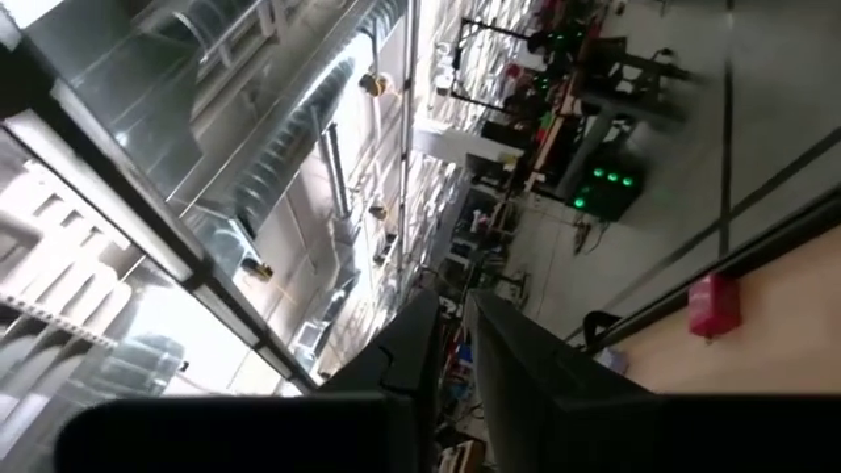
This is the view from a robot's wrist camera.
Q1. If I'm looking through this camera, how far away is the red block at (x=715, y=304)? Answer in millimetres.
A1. roughly 442 mm

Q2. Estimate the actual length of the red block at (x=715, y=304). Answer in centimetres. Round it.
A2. roughly 7 cm

